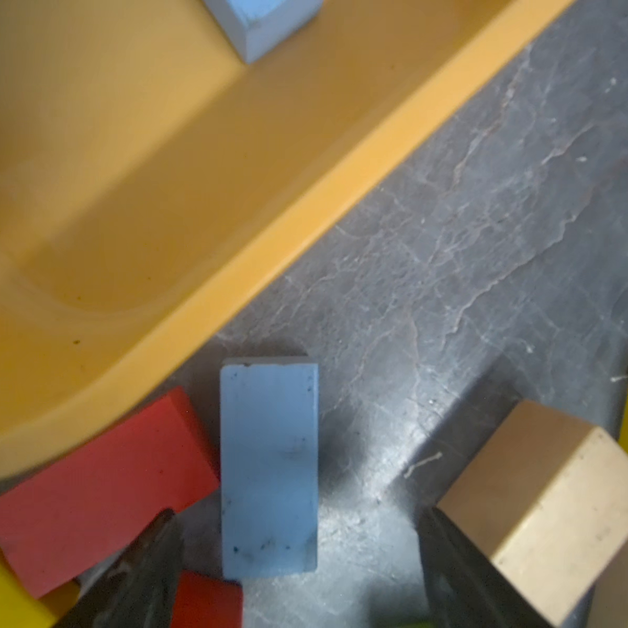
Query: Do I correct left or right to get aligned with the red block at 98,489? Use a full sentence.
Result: In the photo, the red block at 98,489 is found to the left of the gripper.
